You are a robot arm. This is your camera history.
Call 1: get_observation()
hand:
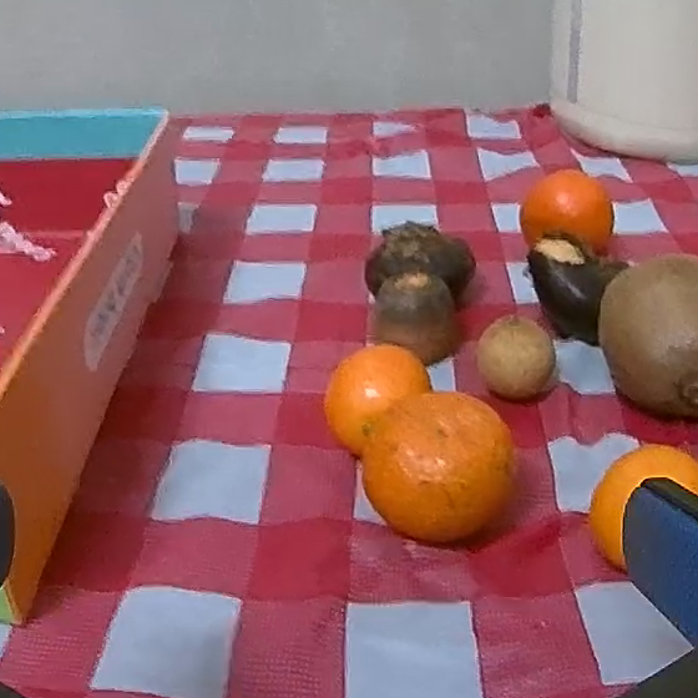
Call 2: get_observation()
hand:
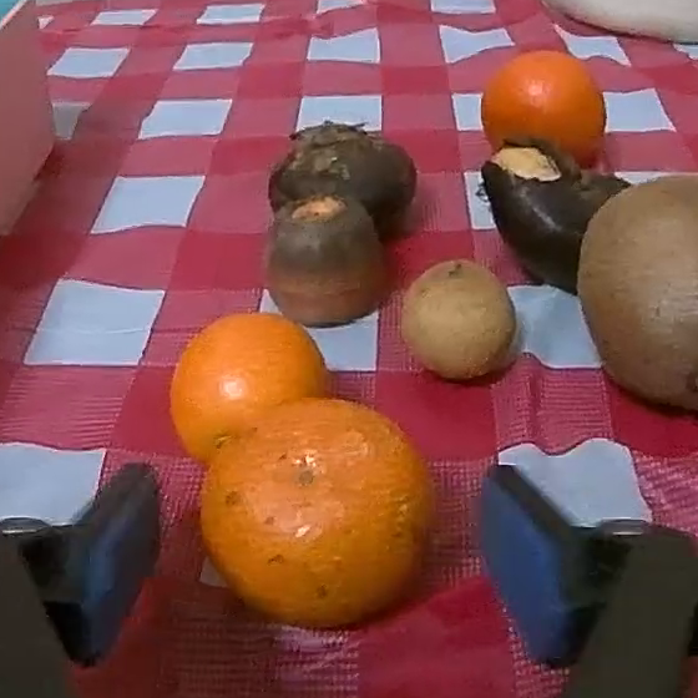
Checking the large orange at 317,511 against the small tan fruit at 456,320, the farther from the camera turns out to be the small tan fruit.
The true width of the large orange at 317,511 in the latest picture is 4 cm.
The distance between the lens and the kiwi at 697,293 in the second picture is 18 cm.
